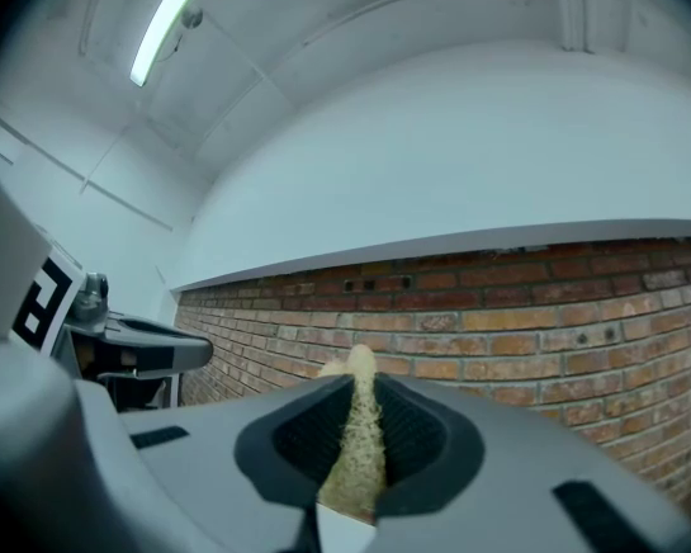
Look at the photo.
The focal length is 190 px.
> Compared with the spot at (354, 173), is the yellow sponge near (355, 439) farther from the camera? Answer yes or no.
no
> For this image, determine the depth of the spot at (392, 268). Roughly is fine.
0.56 meters
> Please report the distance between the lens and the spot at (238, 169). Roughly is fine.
1.60 meters
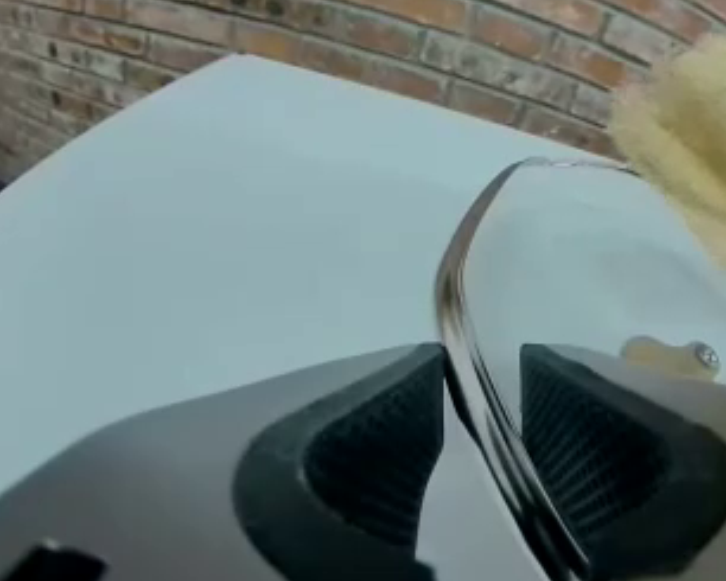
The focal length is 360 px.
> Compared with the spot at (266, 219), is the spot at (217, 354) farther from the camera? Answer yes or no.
no
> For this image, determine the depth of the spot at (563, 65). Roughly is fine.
0.37 meters
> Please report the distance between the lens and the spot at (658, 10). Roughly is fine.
0.27 meters
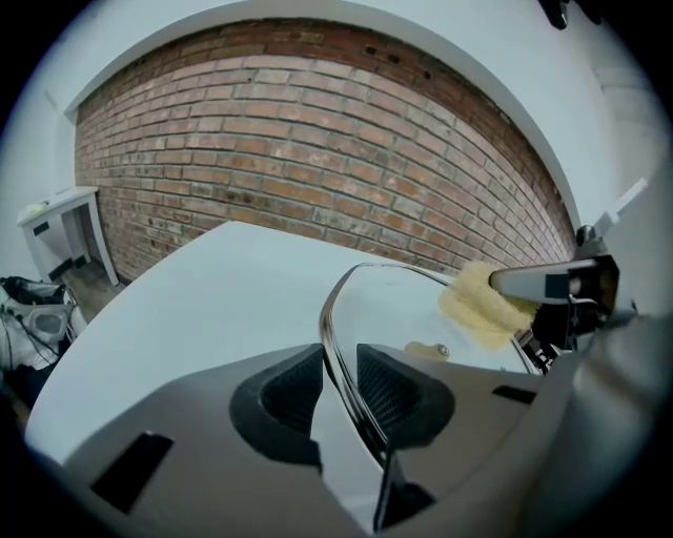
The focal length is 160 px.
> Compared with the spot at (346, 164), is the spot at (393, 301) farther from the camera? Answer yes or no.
no
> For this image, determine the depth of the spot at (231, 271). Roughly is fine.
0.22 meters
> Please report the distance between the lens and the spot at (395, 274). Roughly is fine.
0.38 meters
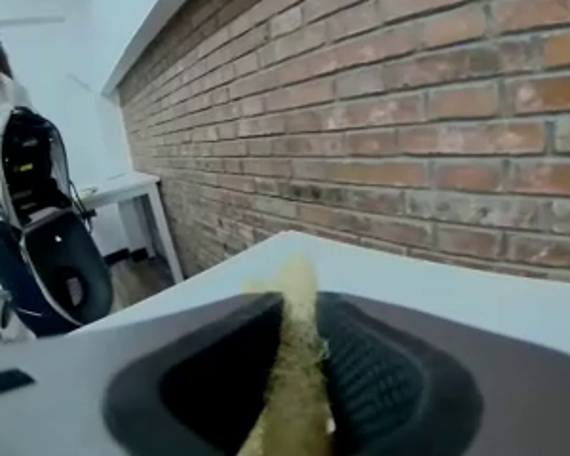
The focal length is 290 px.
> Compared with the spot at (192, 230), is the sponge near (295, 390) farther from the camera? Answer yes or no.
no
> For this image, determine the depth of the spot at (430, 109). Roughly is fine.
0.39 meters
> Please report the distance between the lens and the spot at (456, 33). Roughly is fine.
0.31 meters
